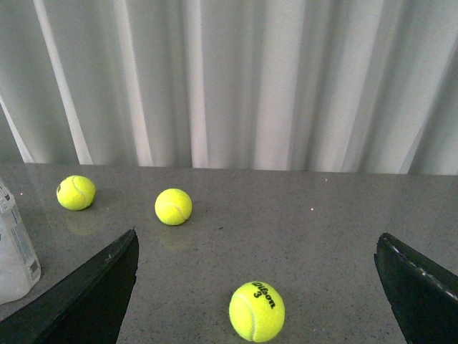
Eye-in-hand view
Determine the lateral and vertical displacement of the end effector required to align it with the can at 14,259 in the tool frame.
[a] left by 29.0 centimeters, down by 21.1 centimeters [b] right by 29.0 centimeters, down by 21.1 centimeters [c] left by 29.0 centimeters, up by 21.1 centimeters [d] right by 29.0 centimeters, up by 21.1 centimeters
a
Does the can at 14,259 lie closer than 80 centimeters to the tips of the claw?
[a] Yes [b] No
a
